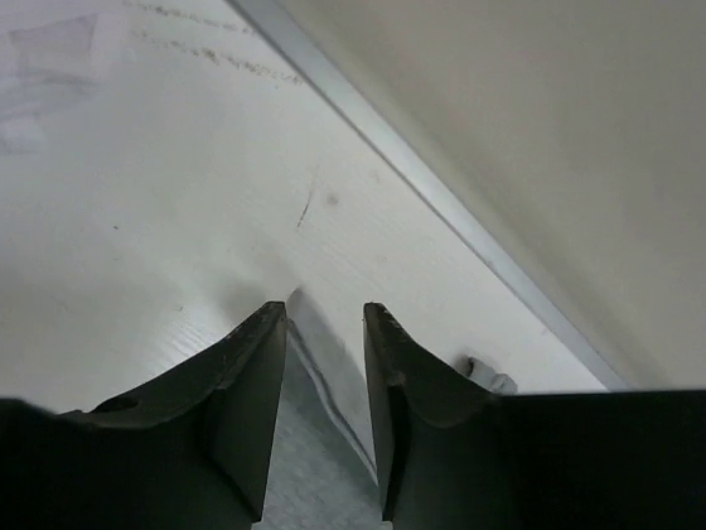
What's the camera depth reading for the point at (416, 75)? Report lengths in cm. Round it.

28 centimetres

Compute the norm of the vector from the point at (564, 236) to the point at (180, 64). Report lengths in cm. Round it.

26 centimetres

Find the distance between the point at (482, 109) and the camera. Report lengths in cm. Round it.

28 centimetres

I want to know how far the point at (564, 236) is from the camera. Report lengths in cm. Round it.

34 centimetres

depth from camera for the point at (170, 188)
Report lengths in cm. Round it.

24 centimetres

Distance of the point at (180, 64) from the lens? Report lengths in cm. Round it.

24 centimetres

